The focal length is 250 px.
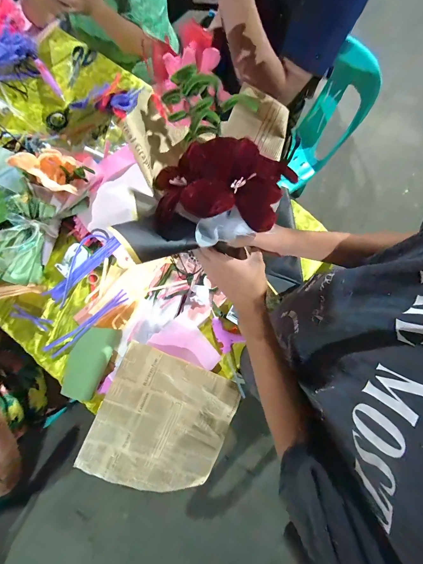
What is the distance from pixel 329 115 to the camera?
120.6 cm

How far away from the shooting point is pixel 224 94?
2.055ft

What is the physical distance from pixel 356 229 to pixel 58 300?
1860 millimetres

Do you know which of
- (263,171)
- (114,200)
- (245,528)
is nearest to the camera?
(263,171)

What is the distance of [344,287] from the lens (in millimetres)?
362

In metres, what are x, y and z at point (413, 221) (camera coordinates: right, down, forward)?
(1.337, -0.402, 1.691)

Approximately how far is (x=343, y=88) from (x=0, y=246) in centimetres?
142.4

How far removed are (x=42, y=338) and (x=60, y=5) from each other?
100.0 cm

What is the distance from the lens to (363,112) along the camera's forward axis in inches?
47.26

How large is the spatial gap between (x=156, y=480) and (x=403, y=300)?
0.750 metres

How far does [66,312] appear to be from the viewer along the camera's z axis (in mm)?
768

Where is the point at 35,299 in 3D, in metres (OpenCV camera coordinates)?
(-0.582, 0.058, 0.842)

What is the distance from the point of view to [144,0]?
0.947m

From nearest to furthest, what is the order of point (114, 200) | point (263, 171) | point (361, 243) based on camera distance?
point (263, 171) → point (361, 243) → point (114, 200)

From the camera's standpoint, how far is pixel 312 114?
122.0cm

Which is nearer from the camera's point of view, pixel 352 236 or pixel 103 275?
pixel 352 236

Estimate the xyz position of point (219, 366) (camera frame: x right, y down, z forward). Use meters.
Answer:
(0.023, 0.243, 0.740)

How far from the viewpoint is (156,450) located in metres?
0.693

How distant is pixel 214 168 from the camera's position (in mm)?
335

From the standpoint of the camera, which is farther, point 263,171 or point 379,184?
point 379,184

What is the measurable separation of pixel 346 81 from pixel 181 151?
109.8cm

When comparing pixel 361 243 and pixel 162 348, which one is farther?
pixel 162 348

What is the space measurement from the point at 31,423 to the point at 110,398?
1.518 ft
